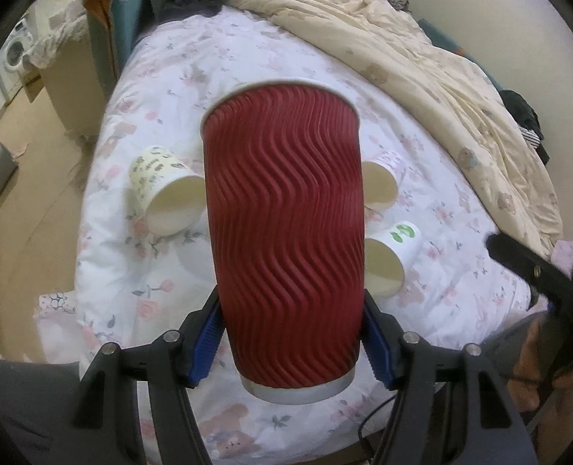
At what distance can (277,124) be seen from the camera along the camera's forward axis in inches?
2.98

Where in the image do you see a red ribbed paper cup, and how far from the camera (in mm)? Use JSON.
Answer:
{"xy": [286, 232], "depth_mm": 77}

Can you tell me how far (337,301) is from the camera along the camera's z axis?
0.081m

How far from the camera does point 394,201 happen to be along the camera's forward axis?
0.864ft

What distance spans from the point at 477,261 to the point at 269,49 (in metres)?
0.617

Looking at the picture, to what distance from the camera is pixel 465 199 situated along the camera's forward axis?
0.374 meters

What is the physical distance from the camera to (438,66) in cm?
55.3

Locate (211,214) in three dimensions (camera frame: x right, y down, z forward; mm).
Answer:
(-30, -7, 91)

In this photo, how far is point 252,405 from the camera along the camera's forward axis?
0.168 m

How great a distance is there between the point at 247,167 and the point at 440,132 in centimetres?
52.1

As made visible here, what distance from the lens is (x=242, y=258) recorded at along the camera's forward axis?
3.18 inches

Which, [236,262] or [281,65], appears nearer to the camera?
[236,262]

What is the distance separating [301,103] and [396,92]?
1.651 feet

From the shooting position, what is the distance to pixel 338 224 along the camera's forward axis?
0.081 metres

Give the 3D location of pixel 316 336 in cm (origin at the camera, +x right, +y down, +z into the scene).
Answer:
(1.1, 3.8, 7.8)

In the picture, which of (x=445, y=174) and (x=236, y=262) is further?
(x=445, y=174)

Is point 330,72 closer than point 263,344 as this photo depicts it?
No

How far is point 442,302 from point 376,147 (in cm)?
28.0
